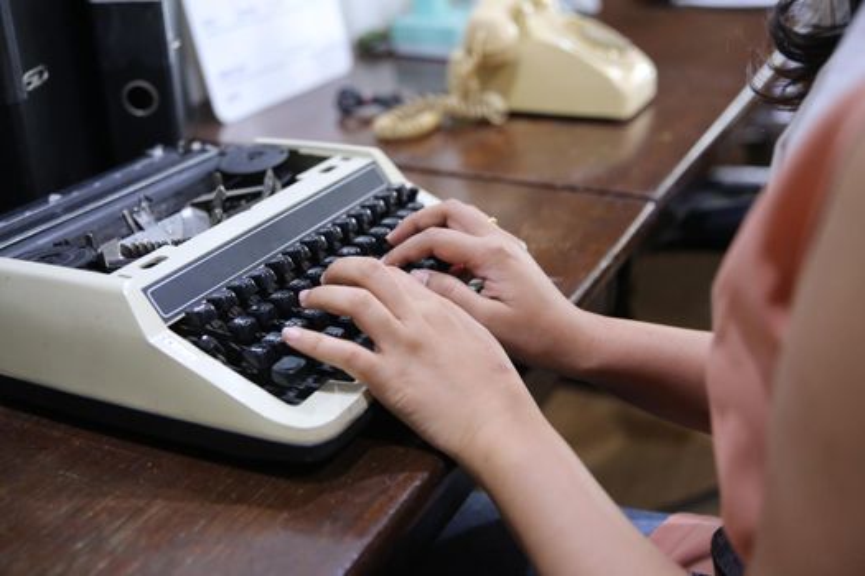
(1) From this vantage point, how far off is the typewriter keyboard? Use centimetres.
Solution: Depth: 107.5 cm.
